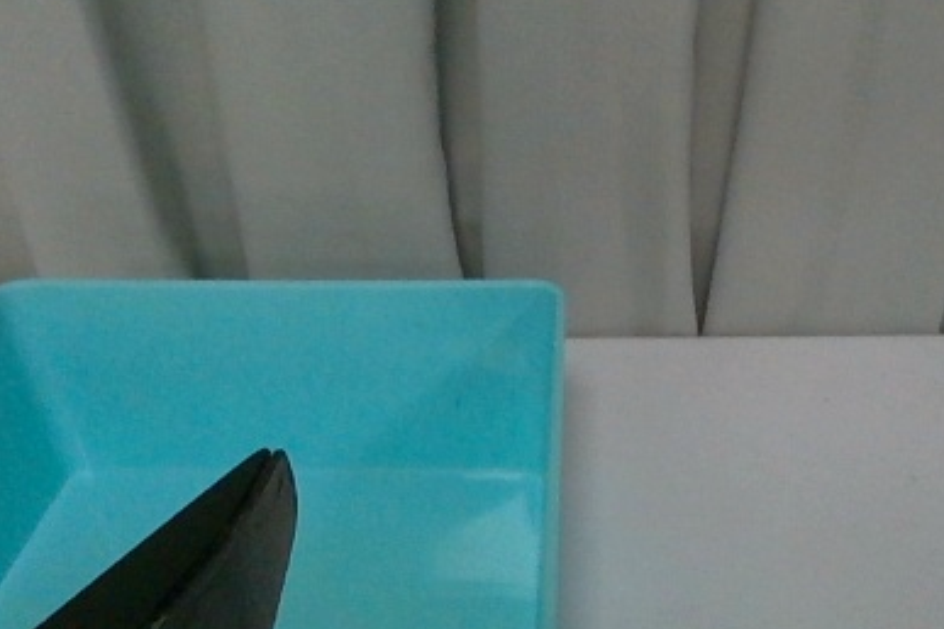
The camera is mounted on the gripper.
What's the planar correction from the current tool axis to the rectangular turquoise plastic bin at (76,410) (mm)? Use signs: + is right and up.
[-234, -208]

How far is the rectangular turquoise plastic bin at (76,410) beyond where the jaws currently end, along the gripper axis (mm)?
262

